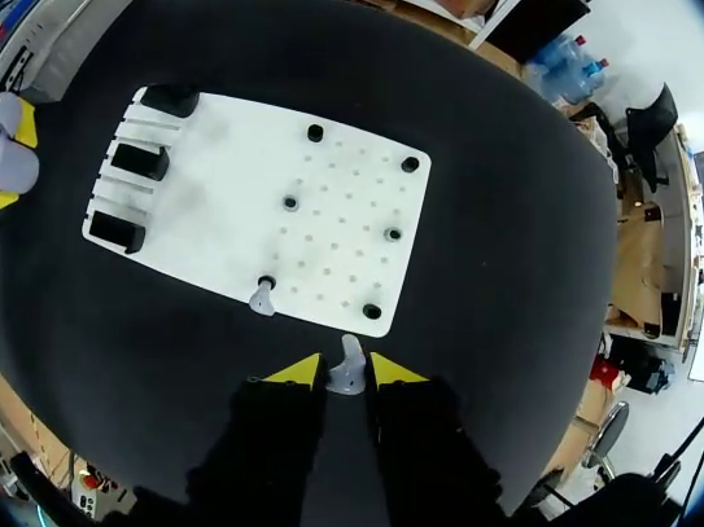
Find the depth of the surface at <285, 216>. 20 cm
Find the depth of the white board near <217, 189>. 19 cm
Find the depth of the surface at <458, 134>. 23 cm
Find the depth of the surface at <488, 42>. 110 cm
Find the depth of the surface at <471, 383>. 23 cm
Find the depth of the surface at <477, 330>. 23 cm
